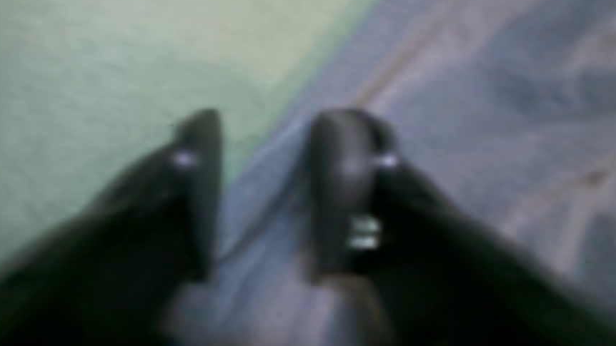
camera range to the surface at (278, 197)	4 inches
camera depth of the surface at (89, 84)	4 inches
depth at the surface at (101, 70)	4 inches
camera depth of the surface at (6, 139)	3 inches
